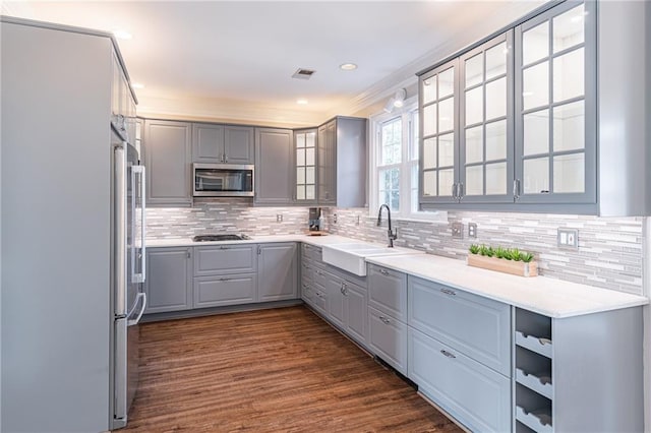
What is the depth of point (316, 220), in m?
5.64
